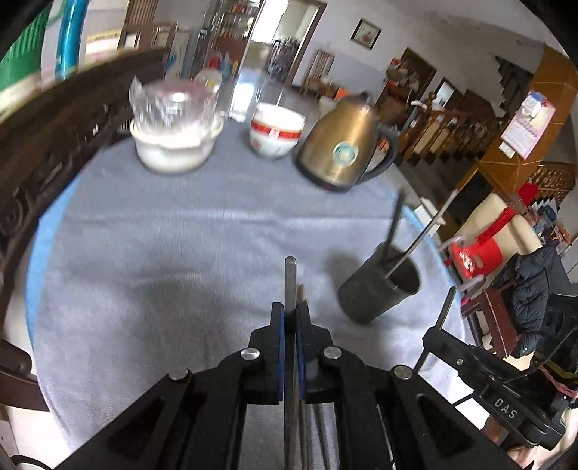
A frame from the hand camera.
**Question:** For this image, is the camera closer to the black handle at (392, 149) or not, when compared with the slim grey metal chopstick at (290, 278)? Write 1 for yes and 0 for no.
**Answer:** 0

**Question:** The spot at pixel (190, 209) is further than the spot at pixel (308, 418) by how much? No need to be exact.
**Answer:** 14 centimeters

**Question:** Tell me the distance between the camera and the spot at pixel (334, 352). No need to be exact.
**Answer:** 8 centimeters

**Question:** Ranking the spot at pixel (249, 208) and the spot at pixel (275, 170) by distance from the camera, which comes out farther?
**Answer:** The spot at pixel (275, 170)

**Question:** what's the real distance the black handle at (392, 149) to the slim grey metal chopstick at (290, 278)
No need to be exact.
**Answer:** 48 centimeters

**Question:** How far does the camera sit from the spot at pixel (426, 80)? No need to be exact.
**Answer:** 362 centimeters

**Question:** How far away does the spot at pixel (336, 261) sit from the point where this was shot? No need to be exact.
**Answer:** 38 centimeters

